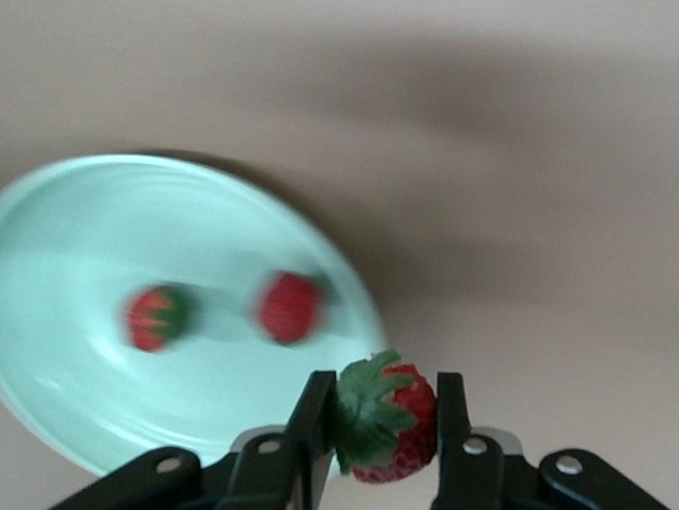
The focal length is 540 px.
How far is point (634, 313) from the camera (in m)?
0.262
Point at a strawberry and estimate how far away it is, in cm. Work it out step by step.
Position in the image: (384, 415)
Endpoints: (383, 352), (383, 482)
Size in pixels = 482 - 352 = 130 px
Real size ≈ 3.3 cm
Depth = focal length * real size / size in pixels = 540 * 3.3 / 130 = 13.7 cm
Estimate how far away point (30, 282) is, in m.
0.268
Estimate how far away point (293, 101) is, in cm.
23.6
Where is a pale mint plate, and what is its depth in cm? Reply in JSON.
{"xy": [88, 230], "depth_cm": 26.3}
